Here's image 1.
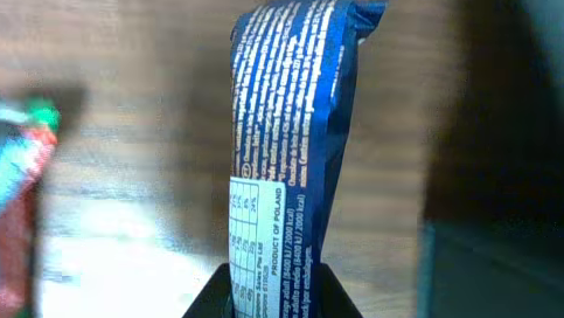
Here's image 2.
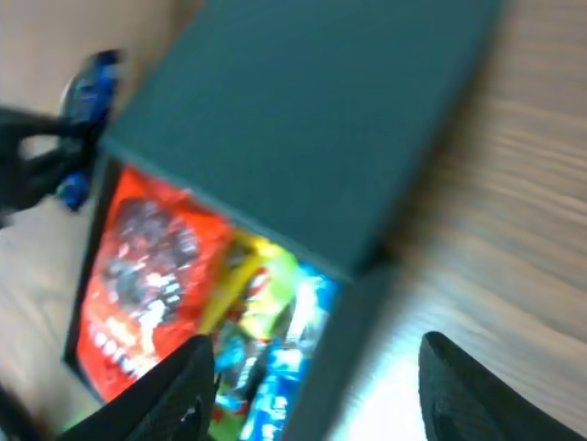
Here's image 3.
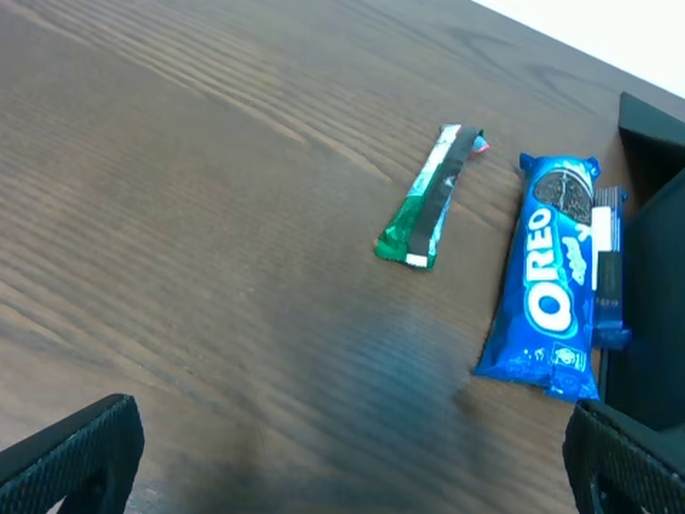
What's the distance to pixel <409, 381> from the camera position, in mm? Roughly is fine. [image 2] 252 mm or so.
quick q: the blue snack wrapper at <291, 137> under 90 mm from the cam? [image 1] yes
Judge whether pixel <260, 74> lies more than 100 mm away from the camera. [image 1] no
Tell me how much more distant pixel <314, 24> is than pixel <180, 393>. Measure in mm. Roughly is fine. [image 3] Depth difference is 204 mm.
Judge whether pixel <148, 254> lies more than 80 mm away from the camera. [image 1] yes
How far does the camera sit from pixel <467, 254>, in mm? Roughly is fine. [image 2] 229 mm.
